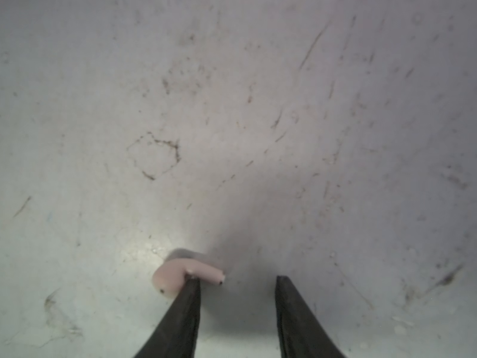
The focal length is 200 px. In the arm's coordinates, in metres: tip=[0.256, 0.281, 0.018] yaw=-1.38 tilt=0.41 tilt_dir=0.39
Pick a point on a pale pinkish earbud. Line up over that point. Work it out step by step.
Pale pinkish earbud: pixel (176, 276)
Going straight down, the gripper lands at: (237, 285)
Offset right in the image ≈ -0.029 m
Offset up in the image ≈ 0.005 m
Image right, in the arm's axes = (cos(yaw), sin(yaw)) = (cos(-1.38), sin(-1.38)) = (0.190, -0.982)
Image up, in the arm's axes = (-sin(yaw), cos(yaw)) = (0.982, 0.190)
Move = offset right * image right + offset up * image up = -0.029 * (0.190, -0.982) + 0.005 * (0.982, 0.190) = (-0.001, 0.029) m
Goal = tip + move = (0.256, 0.281) + (-0.001, 0.029) = (0.255, 0.310) m
Distance to move = sqrt((-0.001)^2 + 0.029^2) = 0.029 m
Lined up to begin with (within 0.02 m)? 0.029 >= 0.02, so no
